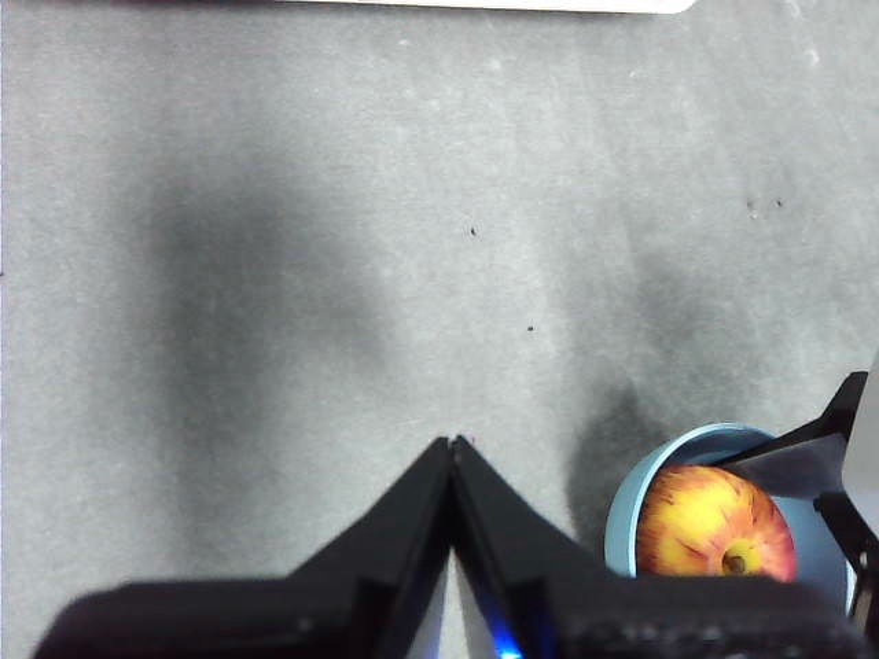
For the fingers to point straight at the apple, how much horizontal and vertical travel is needed, in cm? Answer in a sentence.
=> Along its own axes, the gripper should go toward the apple by 10.9 centimeters to the right and 10.0 centimeters down.
What advance is still needed to bring the fingertips level with the blue bowl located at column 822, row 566, in cm? Answer in a sentence.
=> Along where the gripper points, the separation between its tips and the blue bowl is 13.3 centimeters.
Where does the blue bowl lie vertically with respect to the gripper's line of approach, according to the wrist camera, in cm? Answer in a sentence.
=> In the tool frame, the blue bowl's up/down displacement from the approach line is 13.7 centimeters down.
How far must the arm move sideways so the gripper is aligned with the blue bowl, in cm? Answer in a sentence.
=> Measured left/right from the fingertips, the blue bowl sits 17.4 centimeters to the right.
